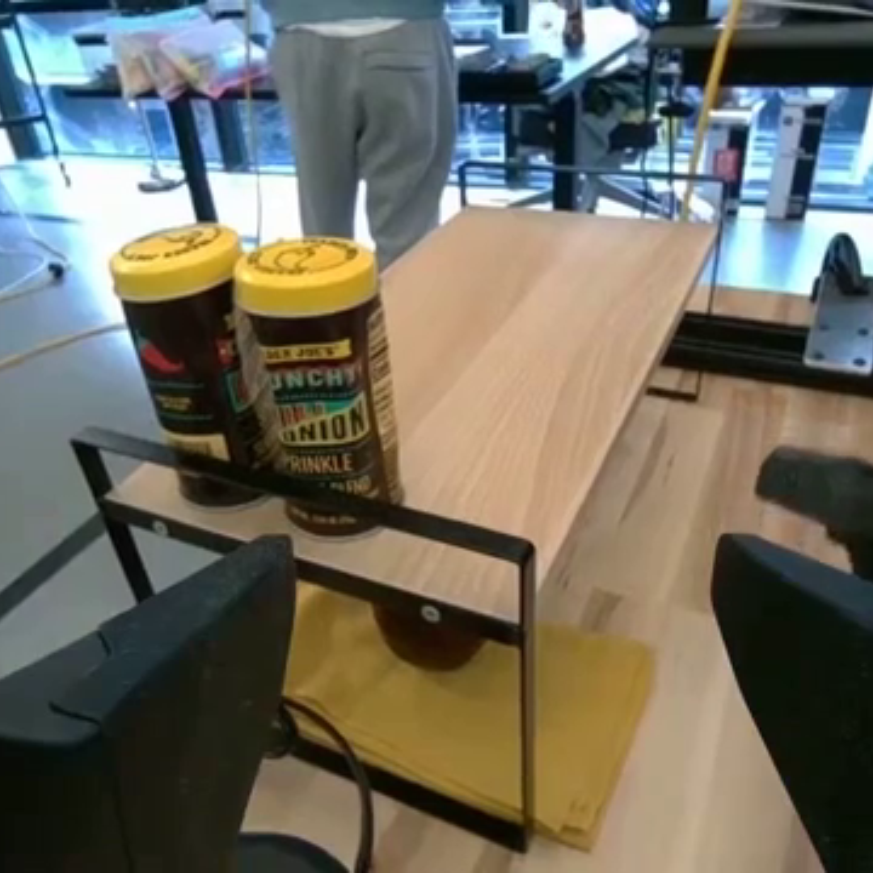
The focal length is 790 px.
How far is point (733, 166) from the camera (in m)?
3.077
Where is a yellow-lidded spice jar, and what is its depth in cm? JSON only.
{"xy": [173, 267], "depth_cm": 27.2}
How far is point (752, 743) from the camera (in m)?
0.386
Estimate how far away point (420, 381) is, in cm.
40.8
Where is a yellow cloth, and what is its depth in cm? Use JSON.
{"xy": [425, 723], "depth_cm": 40.2}
